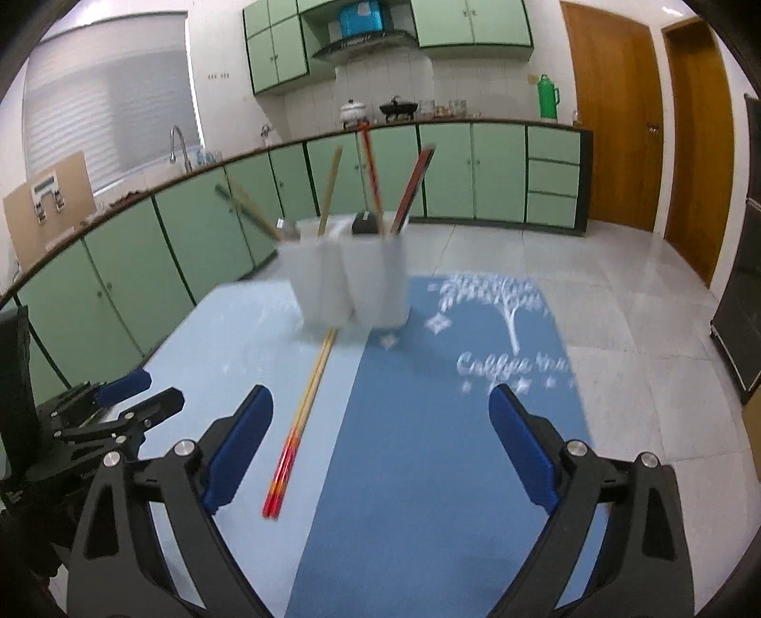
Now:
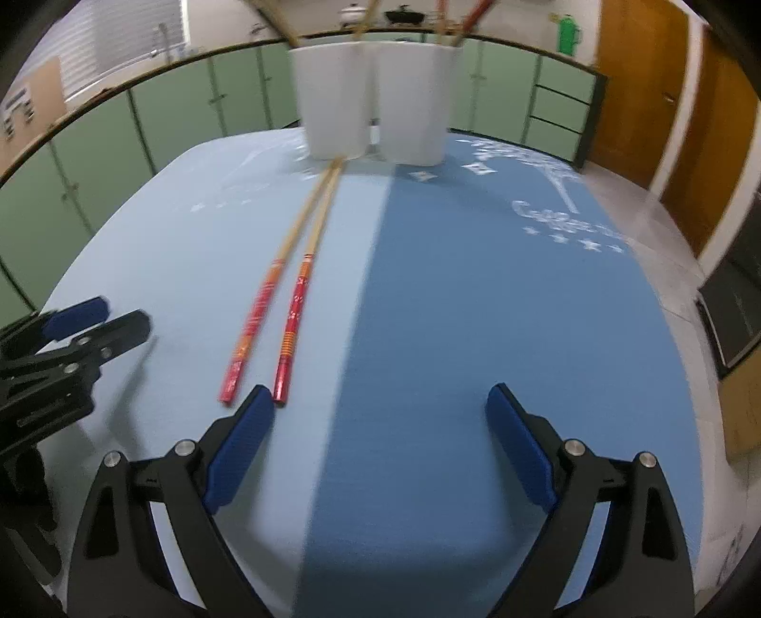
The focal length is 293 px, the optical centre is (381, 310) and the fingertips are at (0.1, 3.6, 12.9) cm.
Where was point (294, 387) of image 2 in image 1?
[284, 509]
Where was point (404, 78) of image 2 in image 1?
[363, 267]
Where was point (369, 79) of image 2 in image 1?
[339, 268]
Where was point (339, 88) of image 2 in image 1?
[317, 277]
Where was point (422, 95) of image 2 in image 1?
[379, 279]
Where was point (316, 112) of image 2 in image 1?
[304, 294]
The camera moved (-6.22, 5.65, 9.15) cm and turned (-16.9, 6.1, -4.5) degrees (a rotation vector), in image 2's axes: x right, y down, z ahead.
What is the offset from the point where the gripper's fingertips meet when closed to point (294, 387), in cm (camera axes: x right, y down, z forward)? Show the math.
In image 1: (284, 509)
Lens distortion: too large to triangulate
Depth by eye ≈ 12.0 cm
Right of the camera ≈ -3.8 cm
Down from the camera ≈ 3.3 cm
From the fingertips = (right, down, depth) − fingertips = (-3.8, 3.3, 12.0) − (0.1, 3.6, 12.9) = (-3.9, -0.3, -0.9) cm
Between the fingers? maybe
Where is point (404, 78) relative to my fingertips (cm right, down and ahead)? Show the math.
In image 1: (363, 267)
Lens distortion: too large to triangulate
Depth by eye ≈ 18.2 cm
Right of the camera ≈ 1.9 cm
Down from the camera ≈ -19.0 cm
From the fingertips = (right, down, depth) − fingertips = (1.9, -19.0, 18.2) − (0.1, 3.6, 12.9) = (1.8, -22.6, 5.3) cm
Between the fingers? no
